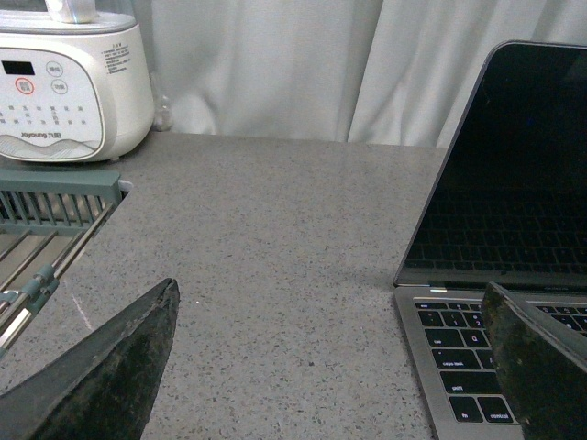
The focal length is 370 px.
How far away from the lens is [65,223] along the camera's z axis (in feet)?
1.59

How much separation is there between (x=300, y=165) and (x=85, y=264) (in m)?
0.32

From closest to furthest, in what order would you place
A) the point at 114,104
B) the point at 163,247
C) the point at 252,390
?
the point at 252,390
the point at 163,247
the point at 114,104

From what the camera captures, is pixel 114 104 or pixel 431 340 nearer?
pixel 431 340

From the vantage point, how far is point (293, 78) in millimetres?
571

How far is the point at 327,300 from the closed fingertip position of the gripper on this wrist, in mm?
226

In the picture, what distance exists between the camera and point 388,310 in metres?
0.32

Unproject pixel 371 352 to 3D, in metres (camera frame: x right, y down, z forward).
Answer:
(0.060, 0.098, 0.279)

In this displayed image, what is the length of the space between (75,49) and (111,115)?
8.0 centimetres

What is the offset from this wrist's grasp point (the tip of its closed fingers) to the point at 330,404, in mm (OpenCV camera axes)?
(15, 101, 141)

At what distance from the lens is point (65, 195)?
47.9 centimetres

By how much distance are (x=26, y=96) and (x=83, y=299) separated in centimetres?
27.5

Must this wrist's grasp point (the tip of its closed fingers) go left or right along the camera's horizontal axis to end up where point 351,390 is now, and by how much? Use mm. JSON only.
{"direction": "right", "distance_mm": 30}

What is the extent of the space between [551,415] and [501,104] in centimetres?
18.1

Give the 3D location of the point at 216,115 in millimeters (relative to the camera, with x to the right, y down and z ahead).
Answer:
(-132, -190, 631)

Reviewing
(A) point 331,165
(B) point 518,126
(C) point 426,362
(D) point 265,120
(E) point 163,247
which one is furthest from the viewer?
(D) point 265,120

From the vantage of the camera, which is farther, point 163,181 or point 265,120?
point 265,120

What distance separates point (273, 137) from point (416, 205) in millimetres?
281

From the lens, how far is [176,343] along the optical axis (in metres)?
0.28

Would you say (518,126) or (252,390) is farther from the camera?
(252,390)

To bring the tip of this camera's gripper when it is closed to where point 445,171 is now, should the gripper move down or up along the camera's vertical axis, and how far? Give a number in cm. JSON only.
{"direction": "up", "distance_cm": 5.4}

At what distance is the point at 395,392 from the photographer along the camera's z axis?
252 mm

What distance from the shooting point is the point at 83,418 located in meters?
0.06

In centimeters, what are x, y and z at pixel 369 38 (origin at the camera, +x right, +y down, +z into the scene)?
(11.5, -28.3, 55.0)

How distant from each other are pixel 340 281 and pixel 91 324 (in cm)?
21.4

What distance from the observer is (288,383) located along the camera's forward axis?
0.25 m

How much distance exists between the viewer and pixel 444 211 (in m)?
0.27
